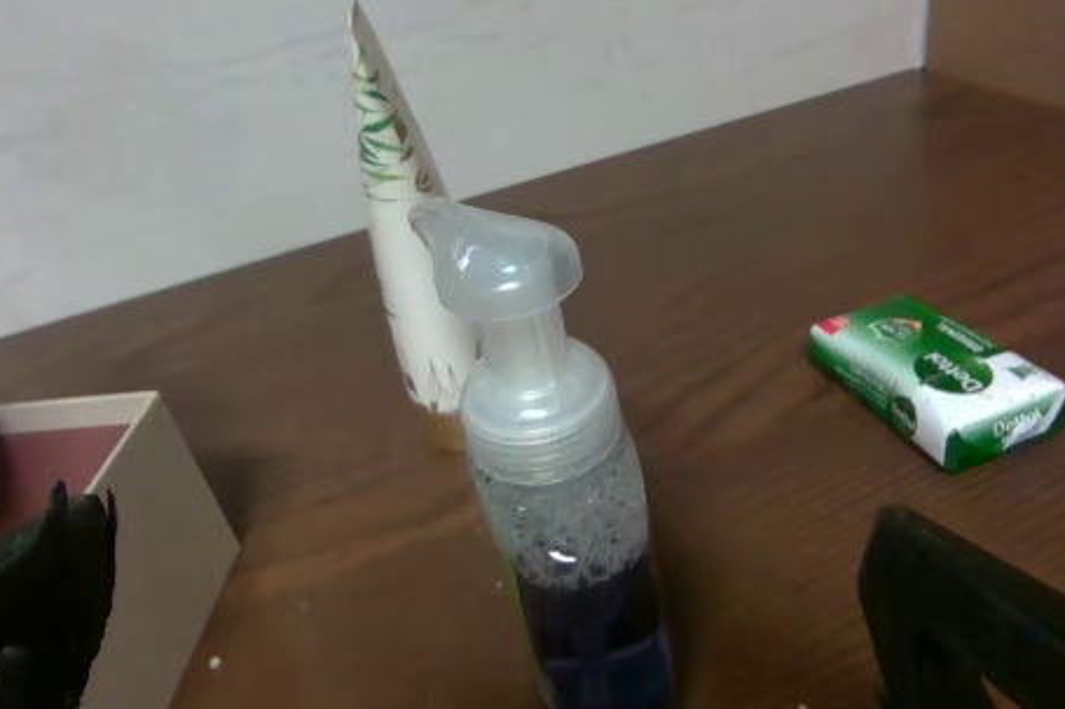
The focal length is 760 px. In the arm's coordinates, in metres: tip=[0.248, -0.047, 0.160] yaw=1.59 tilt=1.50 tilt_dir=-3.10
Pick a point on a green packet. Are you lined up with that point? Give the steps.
Green packet: at (956, 391)
Where the gripper would land, going straight down: below the picture
Gap right in the picture ≈ 0.152 m
Gap up in the picture ≈ 0.178 m
Picture right, in the arm's axes = (cos(yaw), sin(yaw)) = (cos(1.59), sin(1.59)) = (-0.019, 1.000)
Picture up, in the arm's axes = (-sin(yaw), cos(yaw)) = (-1.000, -0.019)
Move = gap right × picture right + gap up × picture up = 0.152 × (-0.019, 1.000) + 0.178 × (-1.000, -0.019) = (-0.181, 0.149) m
Target = tip + move = (0.248, -0.047) + (-0.181, 0.149) = (0.067, 0.102) m
Length of the move = √((-0.181)² + 0.149²) = 0.234 m
Lined up (within 0.02 m)? 0.234 ≥ 0.02, so no
